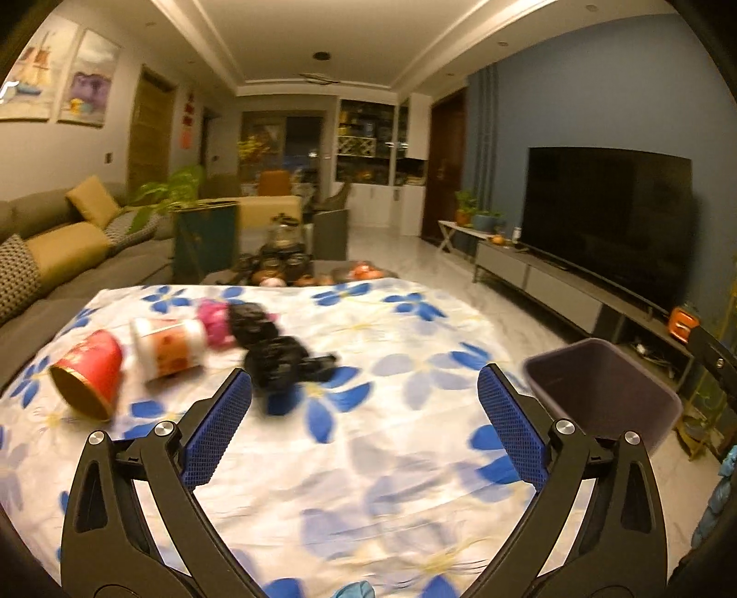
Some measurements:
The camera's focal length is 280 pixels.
Question: The surface at (523, 134) from the surface at (503, 285), distance? Answer in m.
Answer: roughly 1.44 metres

Question: What is the distance between the camera and the surface at (296, 490)? Answer in m.
Answer: Depth: 0.16 metres.

Question: Give the range difference of the surface at (388, 197) relative to the surface at (587, 357). Answer in m.
Answer: Just about 4.46 metres.

Question: For this image, is the camera closer to the surface at (523, 134) or not, when compared with the surface at (283, 103)?
Answer: Yes.

Question: Of the surface at (356, 193) and the surface at (503, 285), which has the smaller depth?
Answer: The surface at (503, 285) sits closer.

Question: how far between the surface at (296, 490) and the surface at (356, 193)
Answer in m.
Answer: They're about 4.96 metres apart.

